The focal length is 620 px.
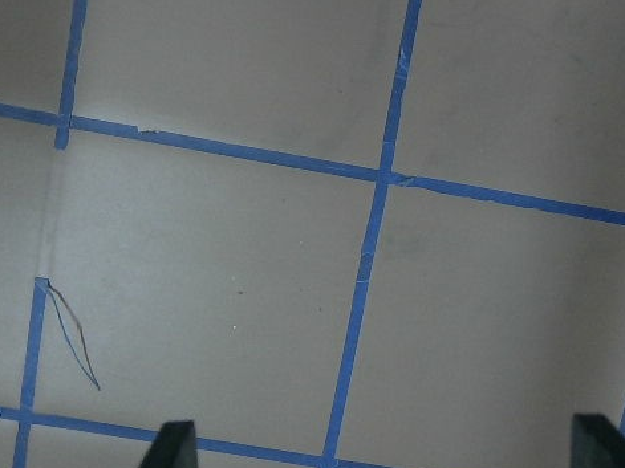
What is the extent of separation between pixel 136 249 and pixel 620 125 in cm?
38.9

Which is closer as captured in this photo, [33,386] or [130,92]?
[130,92]

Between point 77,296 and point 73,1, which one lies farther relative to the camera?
point 77,296

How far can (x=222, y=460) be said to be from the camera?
0.516 meters

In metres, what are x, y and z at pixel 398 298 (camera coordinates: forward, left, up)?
(0.492, -0.069, -0.052)

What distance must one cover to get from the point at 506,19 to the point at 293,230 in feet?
0.747

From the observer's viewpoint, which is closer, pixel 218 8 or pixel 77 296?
pixel 218 8

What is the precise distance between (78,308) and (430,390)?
0.288 metres

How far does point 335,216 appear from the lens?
481 mm

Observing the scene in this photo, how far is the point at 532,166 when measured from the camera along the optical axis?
47.4 centimetres

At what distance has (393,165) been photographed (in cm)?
47.4

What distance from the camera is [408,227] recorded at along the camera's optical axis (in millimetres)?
483

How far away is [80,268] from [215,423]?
164 mm

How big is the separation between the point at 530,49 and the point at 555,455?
0.332 meters

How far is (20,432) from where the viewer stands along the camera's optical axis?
20.14 inches

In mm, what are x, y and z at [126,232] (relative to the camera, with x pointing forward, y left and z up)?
(484, 143, 1)

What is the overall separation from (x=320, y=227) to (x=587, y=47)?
246 millimetres

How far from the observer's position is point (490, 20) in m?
0.455

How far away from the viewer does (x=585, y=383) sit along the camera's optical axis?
19.85 inches

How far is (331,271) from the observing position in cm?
48.9

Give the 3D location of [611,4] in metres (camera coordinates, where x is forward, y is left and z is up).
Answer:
(0.453, -0.226, 0.174)
